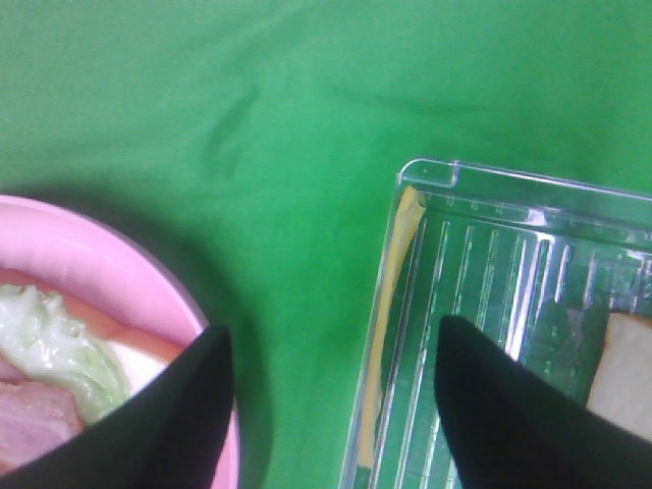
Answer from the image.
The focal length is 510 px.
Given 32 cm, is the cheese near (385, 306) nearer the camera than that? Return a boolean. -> true
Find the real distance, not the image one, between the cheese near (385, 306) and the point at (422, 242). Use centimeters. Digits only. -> 3.3
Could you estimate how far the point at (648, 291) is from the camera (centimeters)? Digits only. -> 22.6
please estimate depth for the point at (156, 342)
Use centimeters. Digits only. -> 22.3
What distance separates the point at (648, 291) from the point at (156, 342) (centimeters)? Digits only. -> 21.7
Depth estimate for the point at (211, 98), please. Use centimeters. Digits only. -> 23.5
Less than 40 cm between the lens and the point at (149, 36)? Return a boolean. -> true
